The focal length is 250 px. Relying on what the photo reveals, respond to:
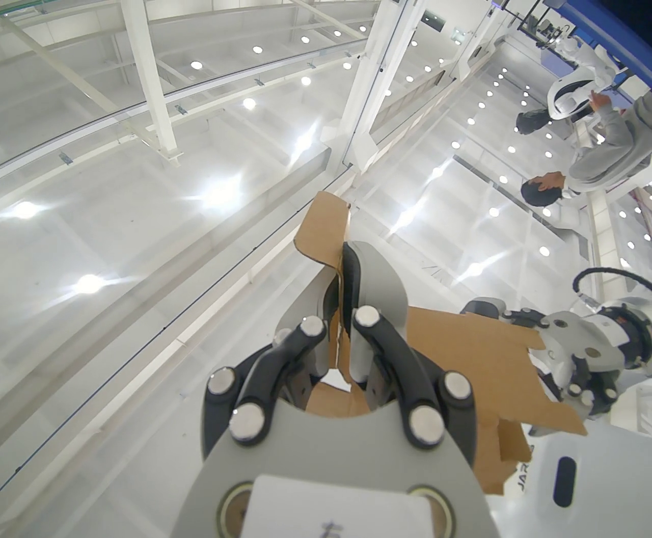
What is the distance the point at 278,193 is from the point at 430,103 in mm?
4633

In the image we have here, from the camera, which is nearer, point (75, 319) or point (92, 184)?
point (75, 319)

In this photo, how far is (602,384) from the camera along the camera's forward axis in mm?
194

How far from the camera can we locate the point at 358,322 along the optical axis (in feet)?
0.277

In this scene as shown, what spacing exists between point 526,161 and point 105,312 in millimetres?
8863

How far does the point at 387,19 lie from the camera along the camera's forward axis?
3.855 m

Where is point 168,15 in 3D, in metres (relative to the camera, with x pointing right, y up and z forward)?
(-2.670, 3.828, 3.458)

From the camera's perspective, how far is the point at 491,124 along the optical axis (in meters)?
6.354

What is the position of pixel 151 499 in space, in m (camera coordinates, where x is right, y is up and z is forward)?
(-2.342, -3.092, 2.683)

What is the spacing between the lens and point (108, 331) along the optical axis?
10.326 feet

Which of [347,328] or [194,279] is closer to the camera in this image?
[347,328]

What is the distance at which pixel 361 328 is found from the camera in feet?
0.271

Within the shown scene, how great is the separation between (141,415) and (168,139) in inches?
151.51

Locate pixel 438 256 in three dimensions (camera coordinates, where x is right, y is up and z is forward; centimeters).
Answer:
(201.6, 0.4, 470.3)

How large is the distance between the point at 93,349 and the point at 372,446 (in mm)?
4646

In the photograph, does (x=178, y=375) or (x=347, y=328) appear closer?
(x=347, y=328)

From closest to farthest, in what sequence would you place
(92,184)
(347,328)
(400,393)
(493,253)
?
(400,393)
(347,328)
(92,184)
(493,253)

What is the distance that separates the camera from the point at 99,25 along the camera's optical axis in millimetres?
2998

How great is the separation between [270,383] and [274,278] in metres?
4.304

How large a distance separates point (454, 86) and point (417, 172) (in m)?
3.072

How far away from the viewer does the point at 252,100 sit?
15.942 ft

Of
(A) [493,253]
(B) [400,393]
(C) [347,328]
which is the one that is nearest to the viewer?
(B) [400,393]

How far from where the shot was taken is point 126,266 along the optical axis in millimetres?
3239
